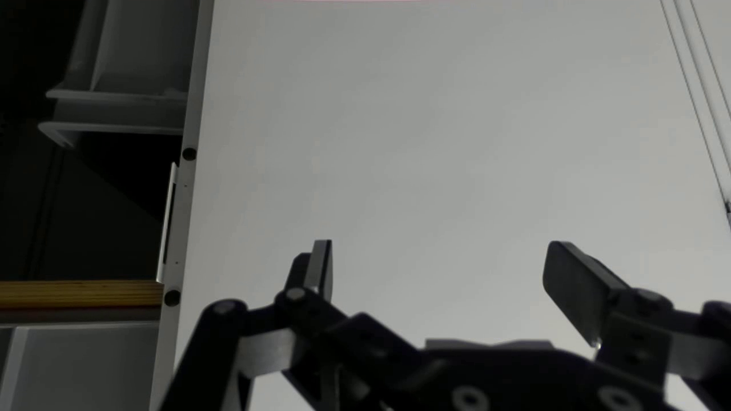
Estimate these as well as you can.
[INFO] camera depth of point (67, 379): 36.4 cm
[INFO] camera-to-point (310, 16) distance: 47.1 cm
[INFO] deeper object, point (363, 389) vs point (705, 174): point (705, 174)
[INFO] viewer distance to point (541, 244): 41.8 cm
